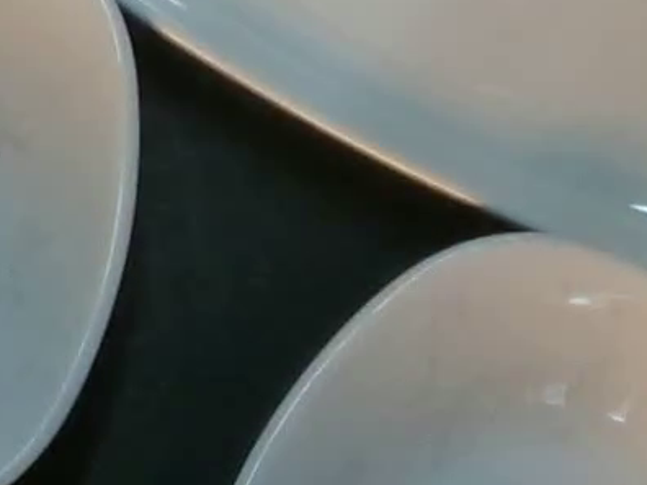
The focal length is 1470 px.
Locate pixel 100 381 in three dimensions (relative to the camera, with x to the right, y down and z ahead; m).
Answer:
(-0.043, 0.027, 0.283)

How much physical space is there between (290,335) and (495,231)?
0.047m

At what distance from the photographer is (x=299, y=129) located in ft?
0.983

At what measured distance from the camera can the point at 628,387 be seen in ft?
0.972

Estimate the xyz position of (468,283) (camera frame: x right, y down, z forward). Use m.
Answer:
(0.026, 0.008, 0.279)

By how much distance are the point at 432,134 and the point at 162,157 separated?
5.4cm

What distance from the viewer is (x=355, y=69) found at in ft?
0.995

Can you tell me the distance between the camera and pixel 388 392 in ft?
0.914

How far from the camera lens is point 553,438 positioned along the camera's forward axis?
29.4cm

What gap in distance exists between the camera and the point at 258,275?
29.2cm

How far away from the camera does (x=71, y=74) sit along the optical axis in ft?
0.900

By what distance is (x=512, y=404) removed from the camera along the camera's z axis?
0.960 ft

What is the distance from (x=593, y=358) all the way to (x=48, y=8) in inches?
4.91

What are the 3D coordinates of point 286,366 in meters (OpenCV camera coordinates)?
(-0.007, 0.024, 0.290)

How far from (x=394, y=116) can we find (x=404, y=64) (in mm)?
12

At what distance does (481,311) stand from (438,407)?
2.0 cm

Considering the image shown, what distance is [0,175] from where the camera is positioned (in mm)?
279

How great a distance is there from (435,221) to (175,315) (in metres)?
0.056
